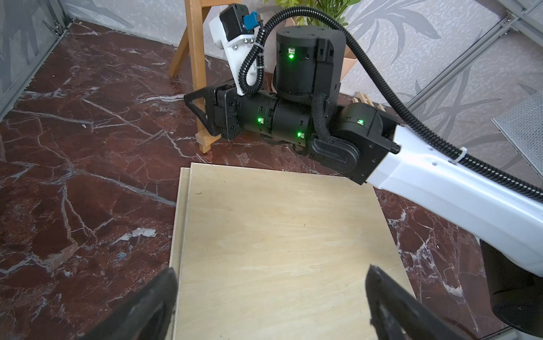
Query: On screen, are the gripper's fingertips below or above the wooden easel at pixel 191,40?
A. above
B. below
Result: B
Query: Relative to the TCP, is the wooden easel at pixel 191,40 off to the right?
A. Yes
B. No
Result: B
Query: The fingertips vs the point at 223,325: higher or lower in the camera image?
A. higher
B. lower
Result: A
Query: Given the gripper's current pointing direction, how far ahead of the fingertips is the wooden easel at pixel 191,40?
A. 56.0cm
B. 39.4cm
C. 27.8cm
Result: C
